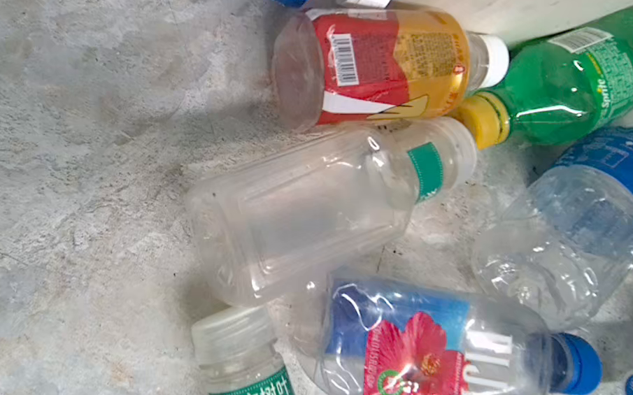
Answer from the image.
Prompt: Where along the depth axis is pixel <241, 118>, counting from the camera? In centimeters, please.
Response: Looks like 27.3 centimeters.

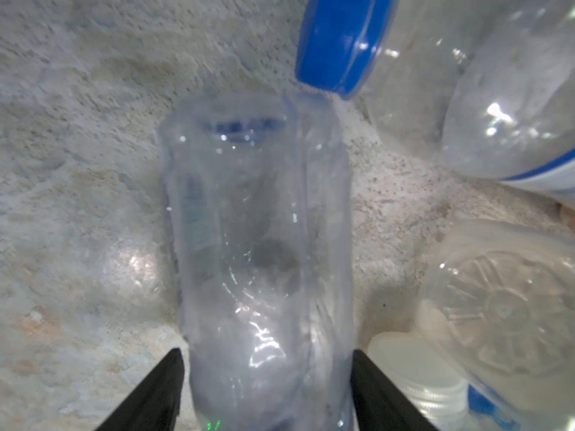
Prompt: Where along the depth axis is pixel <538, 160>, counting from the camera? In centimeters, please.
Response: Looks like 7.5 centimeters.

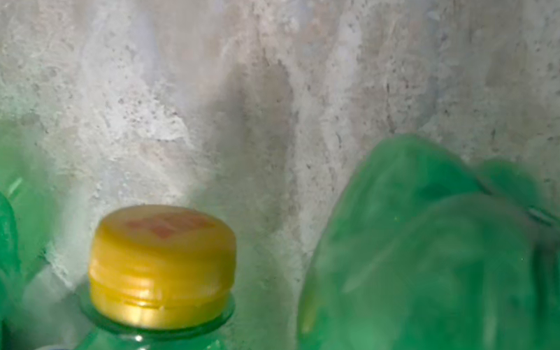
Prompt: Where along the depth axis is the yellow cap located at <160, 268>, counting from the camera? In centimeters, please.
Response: Looks like 10.5 centimeters.

